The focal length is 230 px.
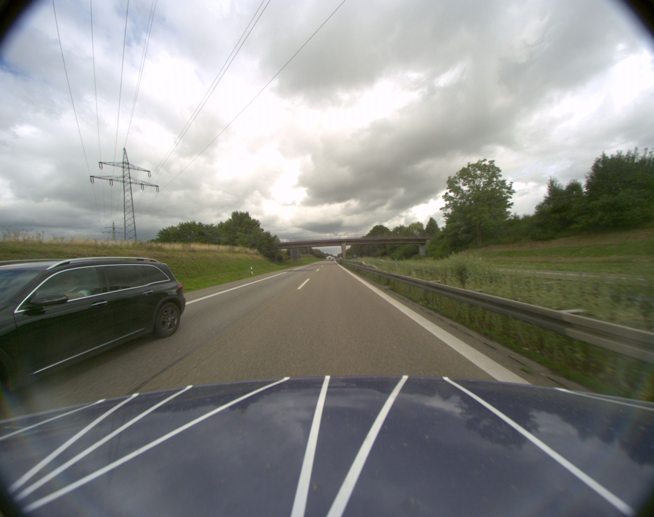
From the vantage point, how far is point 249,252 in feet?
131

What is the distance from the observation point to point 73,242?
13023mm

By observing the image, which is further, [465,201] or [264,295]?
[465,201]

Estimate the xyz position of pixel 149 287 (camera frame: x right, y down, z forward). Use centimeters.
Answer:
(-356, 51, 456)

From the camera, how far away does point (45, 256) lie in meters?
10.7

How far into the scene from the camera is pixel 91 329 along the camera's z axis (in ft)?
10.7

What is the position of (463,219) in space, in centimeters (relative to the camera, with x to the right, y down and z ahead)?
(1968, -598, 3334)

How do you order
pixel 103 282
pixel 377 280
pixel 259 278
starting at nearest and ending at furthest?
pixel 103 282
pixel 377 280
pixel 259 278

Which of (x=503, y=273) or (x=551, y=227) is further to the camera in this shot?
(x=551, y=227)

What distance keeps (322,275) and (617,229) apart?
2424cm

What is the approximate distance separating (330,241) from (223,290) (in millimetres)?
49564

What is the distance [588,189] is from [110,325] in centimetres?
3052

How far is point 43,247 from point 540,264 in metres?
34.7

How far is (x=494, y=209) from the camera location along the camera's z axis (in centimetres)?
3526

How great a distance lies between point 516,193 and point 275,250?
46642 millimetres

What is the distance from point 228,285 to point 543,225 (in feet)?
103

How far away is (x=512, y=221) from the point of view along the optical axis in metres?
30.3

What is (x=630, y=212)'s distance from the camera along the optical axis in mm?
16624

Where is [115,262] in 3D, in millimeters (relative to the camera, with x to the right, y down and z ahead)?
(-12649, 59, 13654)

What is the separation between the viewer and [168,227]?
61.1 metres

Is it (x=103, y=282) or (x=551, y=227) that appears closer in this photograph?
(x=103, y=282)

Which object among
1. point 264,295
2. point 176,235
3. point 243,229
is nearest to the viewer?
point 264,295

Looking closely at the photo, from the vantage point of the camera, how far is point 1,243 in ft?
33.7
